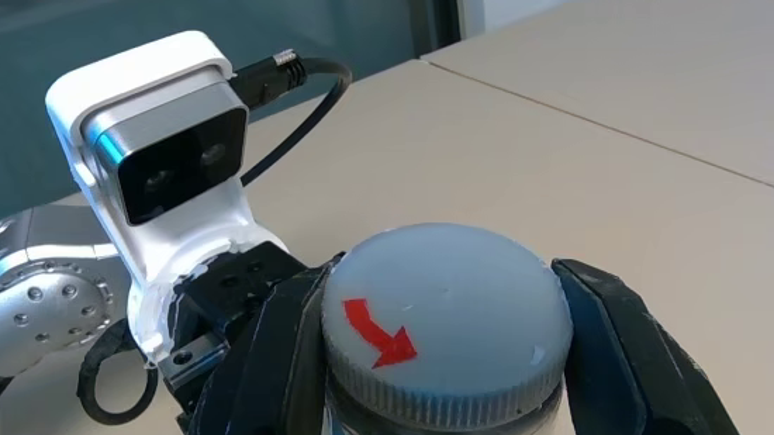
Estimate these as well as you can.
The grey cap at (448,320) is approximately 47 mm in width.
